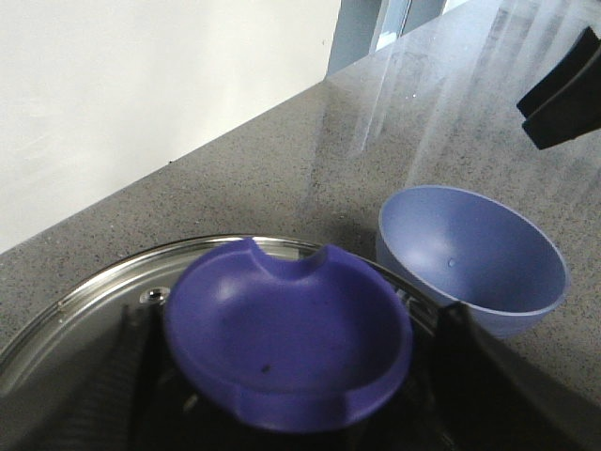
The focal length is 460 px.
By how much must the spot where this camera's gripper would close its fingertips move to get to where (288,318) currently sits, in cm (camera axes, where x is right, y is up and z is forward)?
(-0.3, 0.3, 0.8)

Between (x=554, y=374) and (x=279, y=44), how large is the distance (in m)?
0.463

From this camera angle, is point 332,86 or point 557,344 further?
point 332,86

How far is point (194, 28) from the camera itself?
0.438 meters

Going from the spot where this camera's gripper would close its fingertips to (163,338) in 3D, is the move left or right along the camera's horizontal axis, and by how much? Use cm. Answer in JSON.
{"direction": "left", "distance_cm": 3.2}

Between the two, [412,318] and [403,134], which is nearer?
[412,318]

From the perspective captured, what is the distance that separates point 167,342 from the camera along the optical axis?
107 millimetres

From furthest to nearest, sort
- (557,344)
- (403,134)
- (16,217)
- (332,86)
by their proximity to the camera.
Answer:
(332,86)
(403,134)
(557,344)
(16,217)

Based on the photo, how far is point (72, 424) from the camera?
70mm

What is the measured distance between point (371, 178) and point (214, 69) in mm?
215

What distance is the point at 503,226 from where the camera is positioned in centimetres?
41.5

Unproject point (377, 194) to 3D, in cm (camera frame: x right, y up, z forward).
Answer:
(8.7, 1.3, 52.2)

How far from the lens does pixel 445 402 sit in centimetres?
10.7

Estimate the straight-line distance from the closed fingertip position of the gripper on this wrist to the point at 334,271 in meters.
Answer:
0.025

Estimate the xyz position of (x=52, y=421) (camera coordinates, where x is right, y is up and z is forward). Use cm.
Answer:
(-3.5, -3.0, 6.6)

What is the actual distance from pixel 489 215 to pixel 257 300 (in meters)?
0.342

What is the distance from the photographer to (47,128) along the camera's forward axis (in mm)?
345

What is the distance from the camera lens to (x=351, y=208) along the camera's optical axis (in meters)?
0.492

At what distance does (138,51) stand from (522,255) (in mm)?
370

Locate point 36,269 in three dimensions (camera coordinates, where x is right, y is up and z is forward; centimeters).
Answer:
(-20.2, -4.8, 35.7)

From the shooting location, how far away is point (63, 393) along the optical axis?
2.90 inches

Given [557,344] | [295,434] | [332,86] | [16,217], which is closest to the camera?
[295,434]

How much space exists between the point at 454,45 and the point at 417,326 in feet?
3.261

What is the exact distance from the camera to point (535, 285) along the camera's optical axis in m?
0.388

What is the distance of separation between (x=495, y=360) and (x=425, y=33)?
3.684 ft

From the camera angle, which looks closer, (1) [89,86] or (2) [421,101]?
(1) [89,86]

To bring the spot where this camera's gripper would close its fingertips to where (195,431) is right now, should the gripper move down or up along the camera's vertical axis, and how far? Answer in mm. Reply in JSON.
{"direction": "down", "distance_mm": 25}
